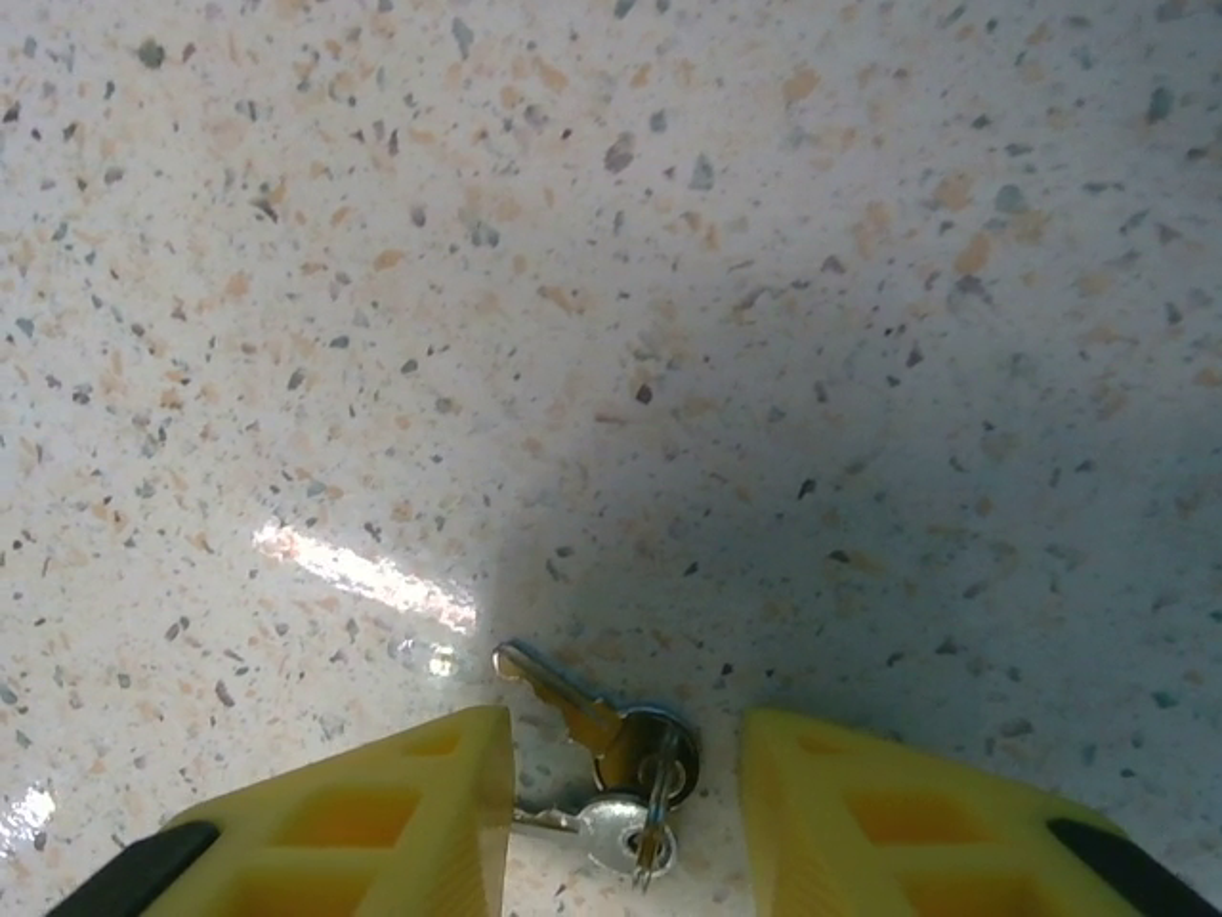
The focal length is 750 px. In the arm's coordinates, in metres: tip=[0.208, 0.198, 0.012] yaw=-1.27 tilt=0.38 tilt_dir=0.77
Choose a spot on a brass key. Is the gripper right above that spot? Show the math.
Brass key: pixel (573, 703)
Going straight down, the gripper lands at: (628, 733)
Offset right in the image ≈ -0.007 m
Offset up in the image ≈ 0.003 m
Image right, in the arm's axes = (cos(yaw), sin(yaw)) = (cos(-1.27), sin(-1.27)) = (0.296, -0.955)
Image up, in the arm's axes = (-sin(yaw), cos(yaw)) = (0.955, 0.296)
Move = offset right × image right + offset up × image up = -0.007 × (0.296, -0.955) + 0.003 × (0.955, 0.296) = (0.001, 0.008) m
Goal = tip + move = (0.208, 0.198) + (0.001, 0.008) = (0.209, 0.206) m
Length of the move = √(0.001² + 0.008²) = 0.008 m
Lined up (within 0.02 m)? 0.008 < 0.02, so yes
